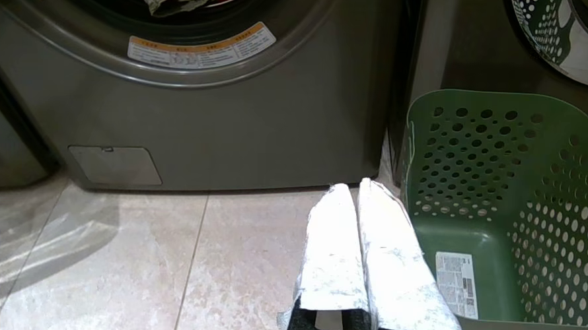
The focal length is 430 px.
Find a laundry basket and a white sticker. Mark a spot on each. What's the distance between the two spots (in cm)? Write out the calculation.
Laundry basket: pixel (507, 154), depth ≈ 73.2 cm
White sticker: pixel (187, 57), depth ≈ 69.4 cm
Gap in the image plane ≈ 55.7 cm
Depth gap = 73.2 - 69.4 = 3.8 cm
Straight-line distance = √(gap in the image plane² + depth gap²) = √(55.7² + 3.8²) = 55.8 cm
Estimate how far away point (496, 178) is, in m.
0.774
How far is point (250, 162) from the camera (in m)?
0.856
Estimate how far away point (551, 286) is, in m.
0.678
